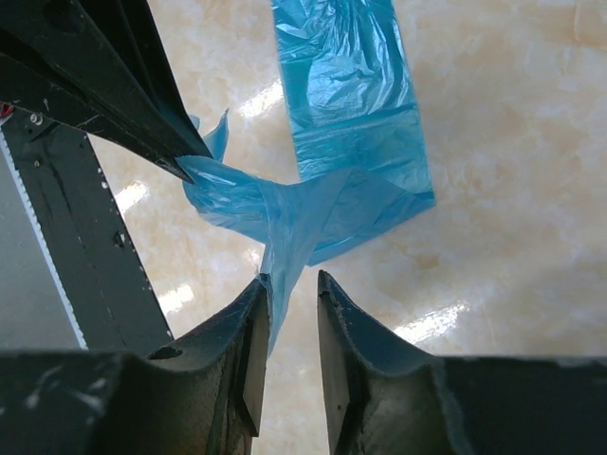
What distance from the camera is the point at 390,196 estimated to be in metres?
0.321

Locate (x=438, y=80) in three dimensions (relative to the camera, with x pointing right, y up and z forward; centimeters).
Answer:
(11.3, 12.6, 31.0)

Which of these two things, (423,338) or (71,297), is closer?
(423,338)

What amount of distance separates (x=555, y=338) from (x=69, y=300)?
504 millimetres

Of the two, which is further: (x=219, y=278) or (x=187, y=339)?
(x=219, y=278)

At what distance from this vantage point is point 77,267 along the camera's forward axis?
43.8 cm

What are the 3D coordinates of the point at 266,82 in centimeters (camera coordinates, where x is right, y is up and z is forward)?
(-3.5, 14.3, 35.8)

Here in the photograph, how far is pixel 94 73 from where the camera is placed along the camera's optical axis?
113mm

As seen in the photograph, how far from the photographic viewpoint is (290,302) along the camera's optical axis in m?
0.361

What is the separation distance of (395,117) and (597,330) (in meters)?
0.232

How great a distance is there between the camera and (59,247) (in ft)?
1.462

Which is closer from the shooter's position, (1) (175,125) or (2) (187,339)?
(2) (187,339)

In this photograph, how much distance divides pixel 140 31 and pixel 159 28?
0.296 m

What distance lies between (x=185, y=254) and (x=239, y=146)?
0.129 metres

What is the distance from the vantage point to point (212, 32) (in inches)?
14.72

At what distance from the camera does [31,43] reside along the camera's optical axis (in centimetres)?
9.9

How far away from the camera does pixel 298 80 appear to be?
347 mm
